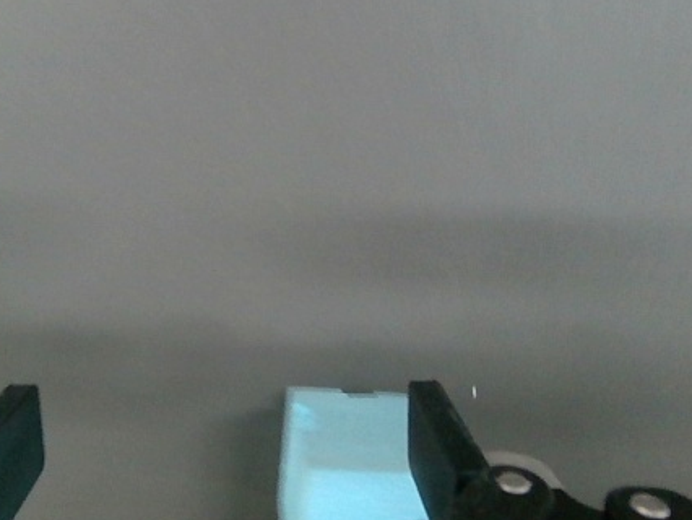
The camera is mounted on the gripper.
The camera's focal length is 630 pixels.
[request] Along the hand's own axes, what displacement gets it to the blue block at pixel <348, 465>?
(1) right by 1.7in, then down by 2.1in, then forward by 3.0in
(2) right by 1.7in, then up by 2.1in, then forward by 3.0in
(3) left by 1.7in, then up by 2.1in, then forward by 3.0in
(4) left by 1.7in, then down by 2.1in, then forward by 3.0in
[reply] 1
